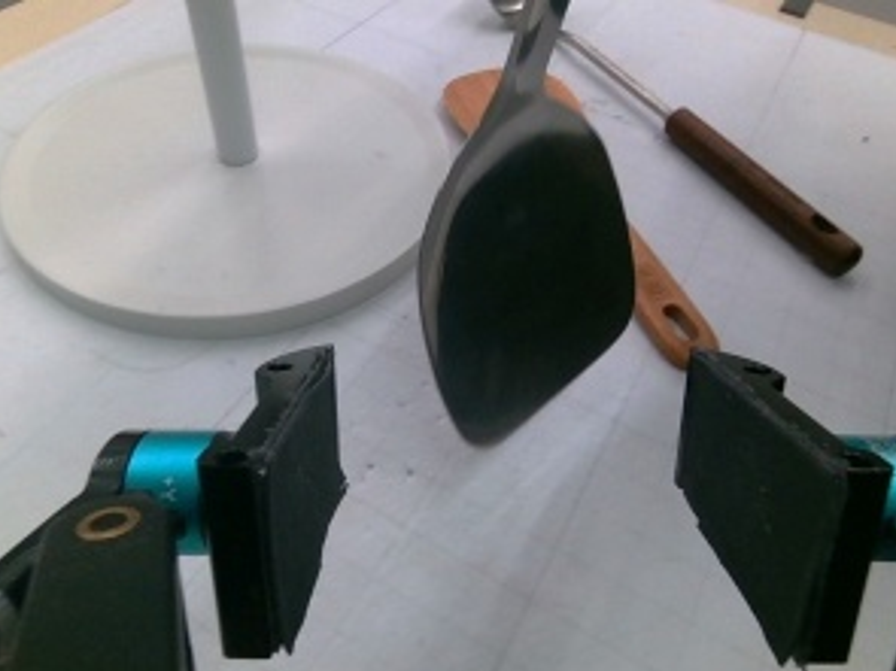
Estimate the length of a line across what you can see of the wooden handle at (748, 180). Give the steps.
True size ≈ 12.3 cm
Opposite edges: (672, 117), (852, 266)
Size in the image = √((852 − 672)² + (266 − 117)²) = 234 px
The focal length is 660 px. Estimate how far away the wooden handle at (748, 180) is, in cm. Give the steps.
Depth = focal length × true size ÷ size in the image = 660 × 12.3 ÷ 234 = 34.7 cm
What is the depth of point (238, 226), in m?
0.288
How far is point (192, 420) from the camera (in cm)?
24.0
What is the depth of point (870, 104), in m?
0.414
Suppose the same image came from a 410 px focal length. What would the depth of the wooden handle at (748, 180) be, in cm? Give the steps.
Depth = focal length × true size ÷ size in the image = 410 × 12.3 ÷ 234 = 21.6 cm
